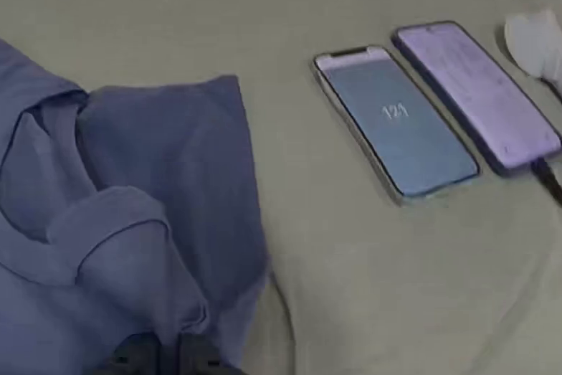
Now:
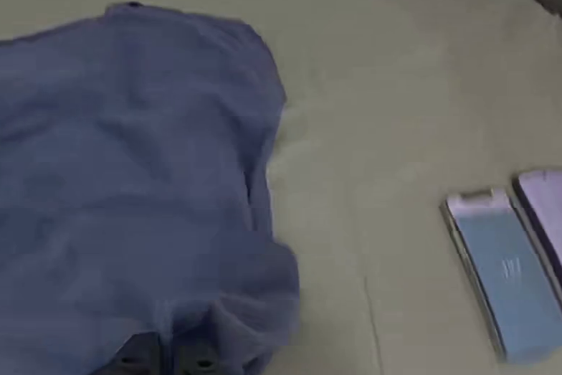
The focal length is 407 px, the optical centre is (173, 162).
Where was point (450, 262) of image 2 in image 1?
[323, 112]
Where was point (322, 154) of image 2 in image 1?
[184, 42]
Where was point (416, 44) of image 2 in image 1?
out of view
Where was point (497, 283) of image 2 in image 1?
[379, 125]
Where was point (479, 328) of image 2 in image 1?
[364, 169]
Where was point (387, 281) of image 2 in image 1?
[253, 137]
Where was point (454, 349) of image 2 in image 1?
[336, 191]
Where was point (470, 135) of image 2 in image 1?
[342, 4]
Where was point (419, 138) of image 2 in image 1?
[286, 13]
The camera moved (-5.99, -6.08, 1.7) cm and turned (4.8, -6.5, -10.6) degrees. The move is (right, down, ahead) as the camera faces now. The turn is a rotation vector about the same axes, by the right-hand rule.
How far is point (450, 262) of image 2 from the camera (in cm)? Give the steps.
In image 1: (323, 112)
Lens distortion: too large to triangulate
Depth ≈ 24.1 cm
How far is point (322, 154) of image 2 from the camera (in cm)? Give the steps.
In image 1: (184, 42)
Lens distortion: too large to triangulate
Depth ≈ 32.4 cm
